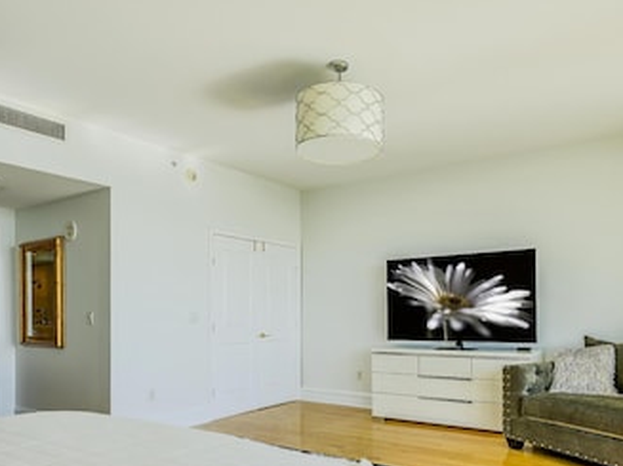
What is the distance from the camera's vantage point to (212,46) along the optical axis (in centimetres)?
317

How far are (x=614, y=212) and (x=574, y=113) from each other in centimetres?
106

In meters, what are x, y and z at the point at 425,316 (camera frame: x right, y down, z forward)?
(1.18, 0.87, 5.18)

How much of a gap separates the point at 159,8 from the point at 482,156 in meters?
3.40

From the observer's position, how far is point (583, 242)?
452cm

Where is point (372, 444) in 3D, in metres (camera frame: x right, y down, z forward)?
(0.51, 1.75, 4.08)

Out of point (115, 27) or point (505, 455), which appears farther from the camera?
point (505, 455)

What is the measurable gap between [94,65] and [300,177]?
111 inches

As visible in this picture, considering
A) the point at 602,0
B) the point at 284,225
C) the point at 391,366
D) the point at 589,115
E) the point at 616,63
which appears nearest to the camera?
the point at 602,0

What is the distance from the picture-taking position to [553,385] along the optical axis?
390cm

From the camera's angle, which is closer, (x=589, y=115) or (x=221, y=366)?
(x=589, y=115)

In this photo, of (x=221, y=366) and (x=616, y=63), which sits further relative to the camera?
(x=221, y=366)

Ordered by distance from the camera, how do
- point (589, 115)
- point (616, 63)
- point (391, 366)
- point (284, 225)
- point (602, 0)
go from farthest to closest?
point (284, 225)
point (391, 366)
point (589, 115)
point (616, 63)
point (602, 0)

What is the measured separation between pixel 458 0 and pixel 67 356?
173 inches

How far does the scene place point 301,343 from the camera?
20.8 ft

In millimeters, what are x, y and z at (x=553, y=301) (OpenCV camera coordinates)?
(2250, 645, 4602)

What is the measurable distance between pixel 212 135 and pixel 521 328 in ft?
10.6

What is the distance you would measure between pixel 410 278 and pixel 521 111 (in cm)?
206

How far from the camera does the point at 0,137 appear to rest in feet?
13.0

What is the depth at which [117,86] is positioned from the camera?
12.4 ft

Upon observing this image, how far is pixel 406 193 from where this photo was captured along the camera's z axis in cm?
573

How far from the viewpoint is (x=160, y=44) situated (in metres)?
3.18

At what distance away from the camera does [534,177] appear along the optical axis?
487cm
